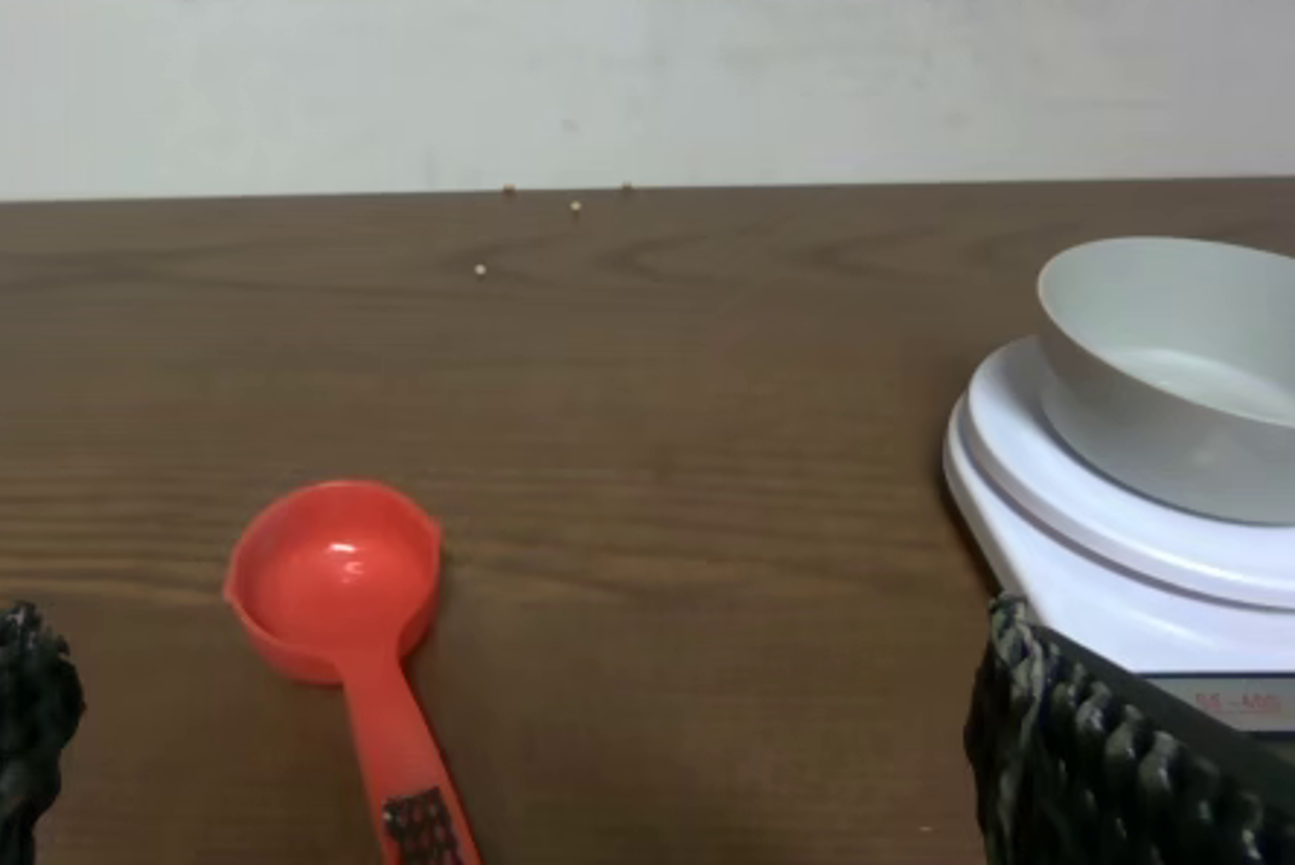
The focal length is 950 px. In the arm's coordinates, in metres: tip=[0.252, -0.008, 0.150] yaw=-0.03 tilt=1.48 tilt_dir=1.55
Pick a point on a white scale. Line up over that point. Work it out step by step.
White scale: at (1177, 543)
Spot straight below the gripper: below the image
Offset right in the image ≈ 0.193 m
Offset up in the image ≈ 0.147 m
Image right, in the arm's axes = (cos(yaw), sin(yaw)) = (cos(-0.03), sin(-0.03)) = (1.000, -0.030)
Image up, in the arm's axes = (-sin(yaw), cos(yaw)) = (0.030, 1.000)
Move = offset right × image right + offset up × image up = 0.193 × (1.000, -0.030) + 0.147 × (0.030, 1.000) = (0.197, 0.141) m
Goal = tip + move = (0.252, -0.008) + (0.197, 0.141) = (0.449, 0.133) m
Length of the move = √(0.197² + 0.141²) = 0.242 m
Already lined up (within 0.02 m)? 0.242 ≥ 0.02, so no
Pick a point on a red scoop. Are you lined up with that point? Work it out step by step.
Red scoop: at (344, 601)
Spot straight below the gripper: below the image
Offset right in the image ≈ -0.063 m
Offset up in the image ≈ 0.149 m
Image right, in the arm's axes = (cos(yaw), sin(yaw)) = (cos(-0.03), sin(-0.03)) = (1.000, -0.030)
Image up, in the arm's axes = (-sin(yaw), cos(yaw)) = (0.030, 1.000)
Move = offset right × image right + offset up × image up = -0.063 × (1.000, -0.030) + 0.149 × (0.030, 1.000) = (-0.059, 0.151) m
Goal = tip + move = (0.252, -0.008) + (-0.059, 0.151) = (0.193, 0.143) m
Length of the move = √((-0.059)² + 0.151²) = 0.162 m
Lined up (within 0.02 m)? 0.162 ≥ 0.02, so no
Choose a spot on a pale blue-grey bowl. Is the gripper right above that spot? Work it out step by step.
Pale blue-grey bowl: at (1238, 371)
Spot straight below the gripper: below the image
Offset right in the image ≈ 0.256 m
Offset up in the image ≈ 0.225 m
Image right, in the arm's axes = (cos(yaw), sin(yaw)) = (cos(-0.03), sin(-0.03)) = (1.000, -0.030)
Image up, in the arm's axes = (-sin(yaw), cos(yaw)) = (0.030, 1.000)
Move = offset right × image right + offset up × image up = 0.256 × (1.000, -0.030) + 0.225 × (0.030, 1.000) = (0.263, 0.217) m
Goal = tip + move = (0.252, -0.008) + (0.263, 0.217) = (0.515, 0.209) m
Length of the move = √(0.263² + 0.217²) = 0.341 m
Lined up (within 0.02 m)? 0.341 ≥ 0.02, so no
